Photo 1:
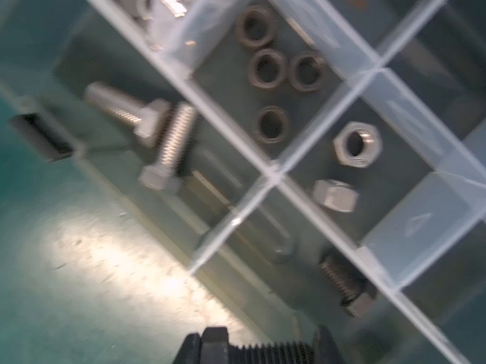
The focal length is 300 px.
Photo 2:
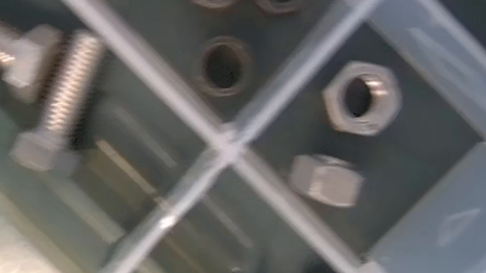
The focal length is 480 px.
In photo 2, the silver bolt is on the left.
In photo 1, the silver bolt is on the left.
